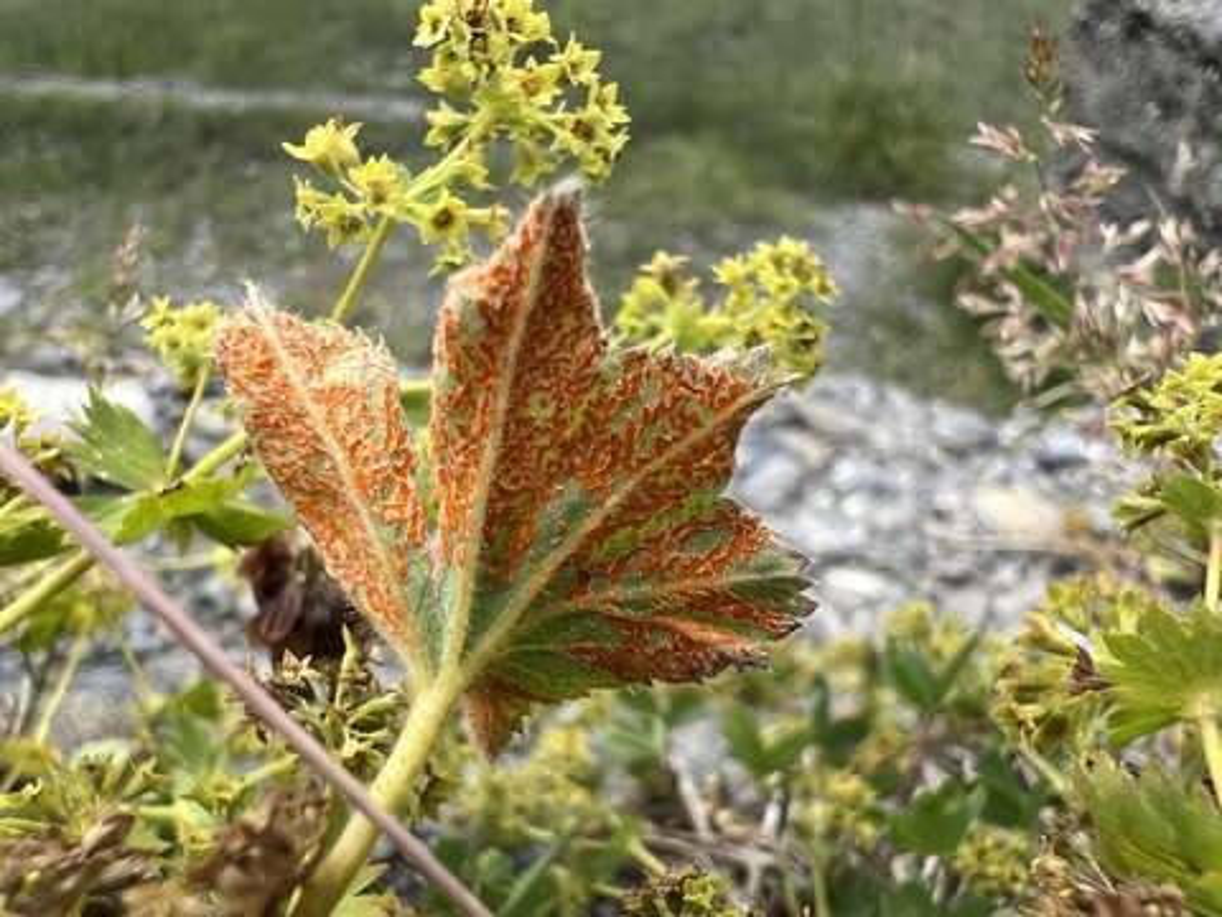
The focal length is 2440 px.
Camera-to-plant stem seen at (187,424) range, in cm? Use a full sentence.
The plant stem seen at (187,424) is at a depth of 22.5 cm.

Which object, the point at (174,487) or the rust-infected leaf seen at (528,485), has more distance to the camera? Use a full sentence.
Comparing the point at (174,487) with the rust-infected leaf seen at (528,485), the object at greater depth is the point at (174,487).

How much extra depth does the yellow-green flower cluster seen at (388,194) have over the point at (737,556), in cm? Use a full sentence.
The offset in depth of the yellow-green flower cluster seen at (388,194) relative to the point at (737,556) is 3.0 cm.

Distance from the yellow-green flower cluster seen at (388,194) to the plant stem seen at (187,424), in cm? Use a full sentence.
The Euclidean distance from the plant stem seen at (187,424) to the yellow-green flower cluster seen at (388,194) measures 3.0 cm.

I'd like to know the distance between the rust-infected leaf seen at (528,485) and the point at (174,487). Measure in cm. Reply in plain English.
Straight-line distance, the rust-infected leaf seen at (528,485) to the point at (174,487): 5.1 cm.

please estimate depth for the point at (322,518)
Measure in cm. Use a full sentence.
The distance from the camera to the point at (322,518) is 18.8 cm.

I'd like the distance from the camera to the point at (675,475). Measure in cm. Use a full sentence.
From the viewpoint of this photo, the point at (675,475) is 18.4 cm away.

